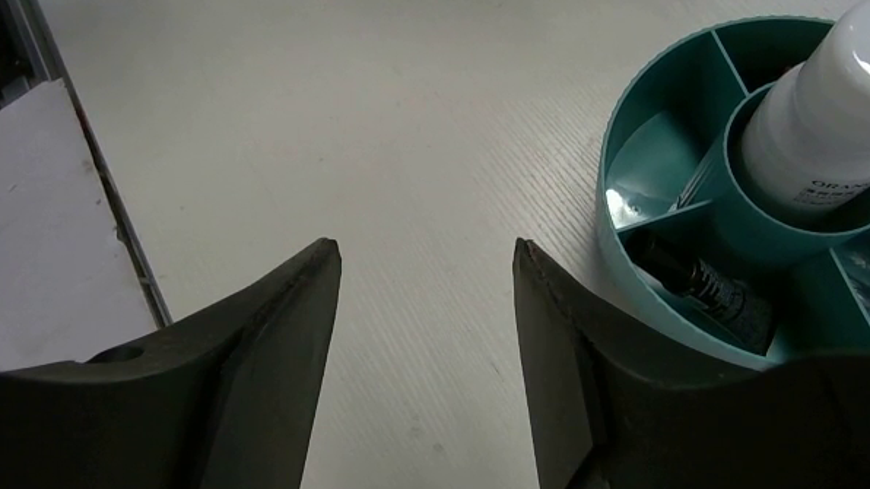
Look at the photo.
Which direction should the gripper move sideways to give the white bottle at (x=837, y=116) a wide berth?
left

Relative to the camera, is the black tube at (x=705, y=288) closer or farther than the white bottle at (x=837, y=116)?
farther

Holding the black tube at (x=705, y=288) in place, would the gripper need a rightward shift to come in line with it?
yep

